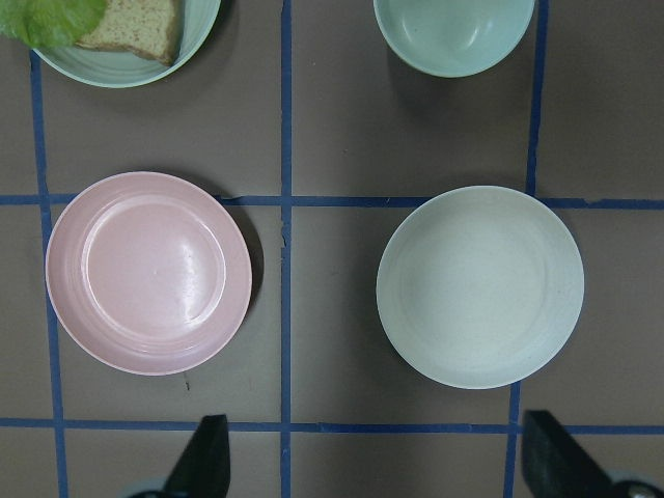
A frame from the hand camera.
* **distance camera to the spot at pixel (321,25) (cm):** 46.1
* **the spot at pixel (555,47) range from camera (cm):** 46.2
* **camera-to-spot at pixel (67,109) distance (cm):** 47.4
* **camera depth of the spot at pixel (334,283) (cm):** 49.6
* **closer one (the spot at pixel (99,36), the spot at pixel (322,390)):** spot at pixel (99,36)
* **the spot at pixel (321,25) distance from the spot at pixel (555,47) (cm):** 22.7
